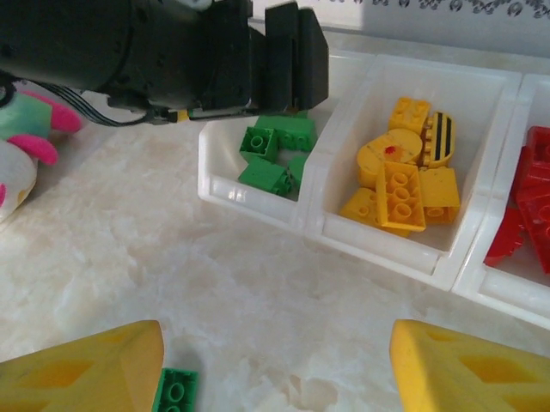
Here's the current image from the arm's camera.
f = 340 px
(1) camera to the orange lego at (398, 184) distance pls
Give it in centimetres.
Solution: About 28.4 cm
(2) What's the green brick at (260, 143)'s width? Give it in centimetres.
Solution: About 3.9 cm
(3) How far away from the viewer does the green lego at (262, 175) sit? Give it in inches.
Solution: About 13.1 in
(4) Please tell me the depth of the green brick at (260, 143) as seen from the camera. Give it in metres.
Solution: About 0.362 m
